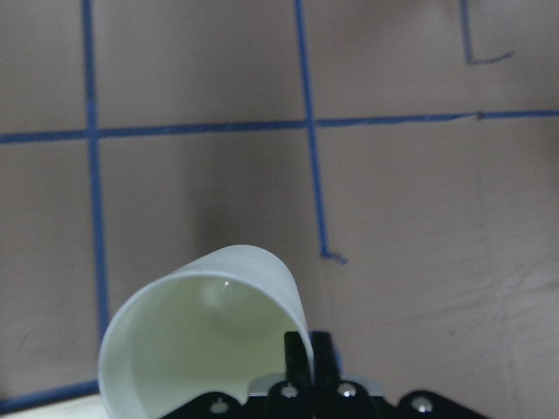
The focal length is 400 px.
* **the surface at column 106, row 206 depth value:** 399 mm
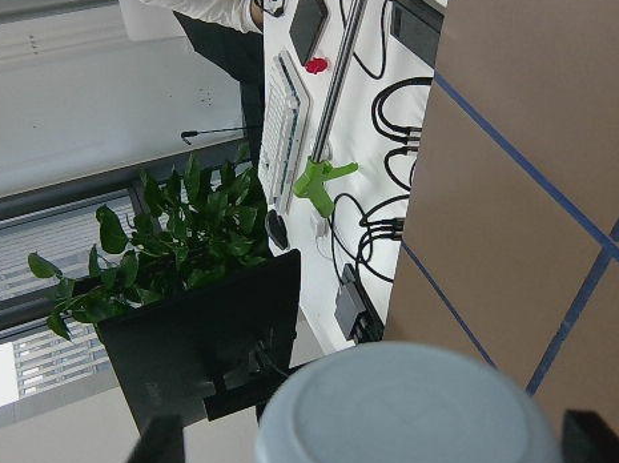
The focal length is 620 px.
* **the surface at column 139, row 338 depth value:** 927 mm
